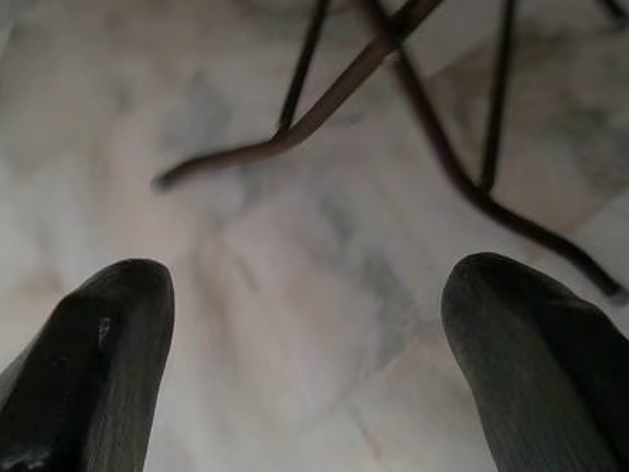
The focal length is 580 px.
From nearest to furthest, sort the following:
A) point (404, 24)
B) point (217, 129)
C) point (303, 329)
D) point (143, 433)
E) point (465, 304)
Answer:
1. point (143, 433)
2. point (465, 304)
3. point (404, 24)
4. point (303, 329)
5. point (217, 129)

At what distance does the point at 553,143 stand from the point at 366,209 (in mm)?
300

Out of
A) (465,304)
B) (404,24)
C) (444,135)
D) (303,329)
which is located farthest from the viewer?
(303,329)

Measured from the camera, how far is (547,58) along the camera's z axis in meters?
0.926

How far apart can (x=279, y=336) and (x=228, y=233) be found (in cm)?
17.1

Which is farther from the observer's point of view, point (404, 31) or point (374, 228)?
point (374, 228)

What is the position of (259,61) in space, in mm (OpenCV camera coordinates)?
(-89, -281, 932)

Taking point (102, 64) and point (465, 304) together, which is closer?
point (465, 304)

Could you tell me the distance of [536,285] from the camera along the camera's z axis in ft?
0.285

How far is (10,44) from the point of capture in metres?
0.981

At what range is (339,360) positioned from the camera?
0.722 metres

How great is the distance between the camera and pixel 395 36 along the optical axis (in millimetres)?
473

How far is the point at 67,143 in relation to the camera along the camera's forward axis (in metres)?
0.880

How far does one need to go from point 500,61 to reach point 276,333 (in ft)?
1.499

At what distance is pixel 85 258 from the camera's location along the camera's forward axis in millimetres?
802

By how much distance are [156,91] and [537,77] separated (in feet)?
1.959

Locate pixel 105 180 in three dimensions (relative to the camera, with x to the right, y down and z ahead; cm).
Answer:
(-31.6, -8.3, 85.2)

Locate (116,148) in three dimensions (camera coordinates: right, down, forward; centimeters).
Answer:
(-30.7, -13.5, 87.5)

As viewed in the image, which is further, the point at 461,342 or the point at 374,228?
the point at 374,228

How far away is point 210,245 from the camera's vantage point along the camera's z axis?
0.806 metres

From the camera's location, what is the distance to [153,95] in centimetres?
91.3

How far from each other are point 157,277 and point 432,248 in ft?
2.378

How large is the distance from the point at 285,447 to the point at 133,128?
531 mm
